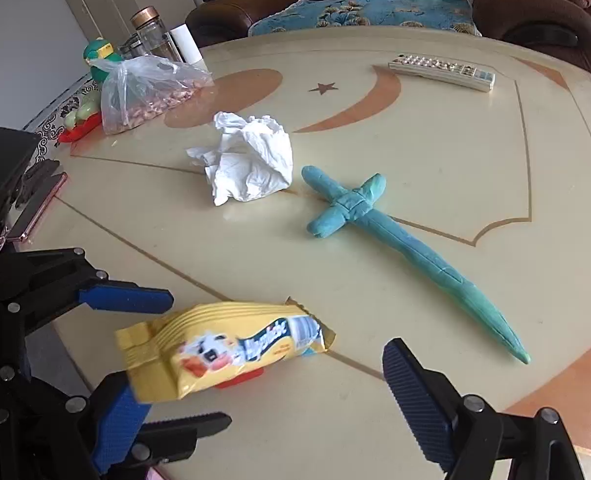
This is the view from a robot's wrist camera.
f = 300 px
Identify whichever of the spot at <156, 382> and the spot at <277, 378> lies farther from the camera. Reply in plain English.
Looking at the spot at <156, 382> and the spot at <277, 378>, the one further back is the spot at <277, 378>.

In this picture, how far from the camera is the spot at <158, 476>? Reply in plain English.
The spot at <158, 476> sits 123 mm from the camera.

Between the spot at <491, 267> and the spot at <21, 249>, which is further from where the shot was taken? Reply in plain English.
Of the spot at <21, 249> and the spot at <491, 267>, the more distant from the viewpoint is the spot at <21, 249>.

